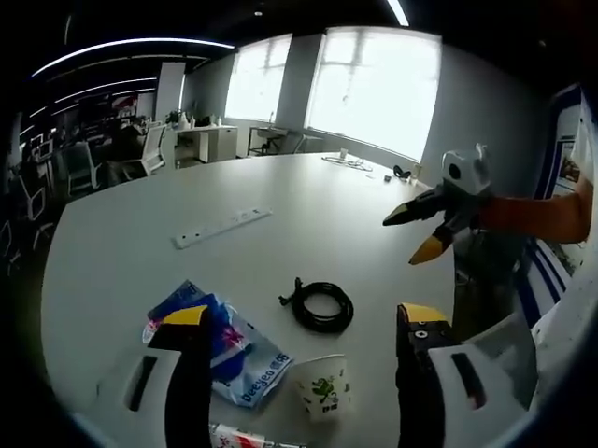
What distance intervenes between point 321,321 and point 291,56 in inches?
143.62

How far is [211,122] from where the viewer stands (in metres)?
3.08

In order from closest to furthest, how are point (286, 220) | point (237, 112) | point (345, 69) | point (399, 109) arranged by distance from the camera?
point (286, 220) < point (399, 109) < point (345, 69) < point (237, 112)

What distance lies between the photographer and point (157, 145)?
1756 mm

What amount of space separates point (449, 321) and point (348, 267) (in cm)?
28.4

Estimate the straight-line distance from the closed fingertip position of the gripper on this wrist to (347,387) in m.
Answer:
0.15

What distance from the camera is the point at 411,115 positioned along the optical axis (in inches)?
73.07

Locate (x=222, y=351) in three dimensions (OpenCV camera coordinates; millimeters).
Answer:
(-108, 171, 202)

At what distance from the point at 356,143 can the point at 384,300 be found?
2.44m

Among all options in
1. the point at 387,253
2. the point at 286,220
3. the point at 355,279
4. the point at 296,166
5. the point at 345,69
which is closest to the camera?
the point at 355,279

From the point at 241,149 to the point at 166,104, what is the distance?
310.4 cm

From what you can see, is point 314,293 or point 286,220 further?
point 286,220

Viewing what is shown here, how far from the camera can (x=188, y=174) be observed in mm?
776

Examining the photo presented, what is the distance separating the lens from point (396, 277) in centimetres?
42.4

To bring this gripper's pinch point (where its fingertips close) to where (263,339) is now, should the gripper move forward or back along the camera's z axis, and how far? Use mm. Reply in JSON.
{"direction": "forward", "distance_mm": 117}

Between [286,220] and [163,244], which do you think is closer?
[163,244]

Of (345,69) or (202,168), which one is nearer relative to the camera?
(202,168)

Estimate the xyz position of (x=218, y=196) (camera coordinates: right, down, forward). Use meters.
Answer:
(-0.298, -0.089, 0.629)

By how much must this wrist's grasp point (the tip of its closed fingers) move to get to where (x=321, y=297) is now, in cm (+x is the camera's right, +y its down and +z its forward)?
(3.5, 8.9, 22.3)

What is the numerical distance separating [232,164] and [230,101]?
3.92 m

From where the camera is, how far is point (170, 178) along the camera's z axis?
2.299 ft

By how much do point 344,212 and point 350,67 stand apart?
256.0 cm

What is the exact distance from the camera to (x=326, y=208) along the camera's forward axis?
69.0 cm

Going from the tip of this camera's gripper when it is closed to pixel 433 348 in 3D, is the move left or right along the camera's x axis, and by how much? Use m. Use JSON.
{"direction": "right", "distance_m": 0.057}

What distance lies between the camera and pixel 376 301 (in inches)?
13.92

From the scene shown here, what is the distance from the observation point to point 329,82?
2.33 m

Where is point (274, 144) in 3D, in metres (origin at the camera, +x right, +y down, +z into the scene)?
(-0.492, -1.269, 2.995)
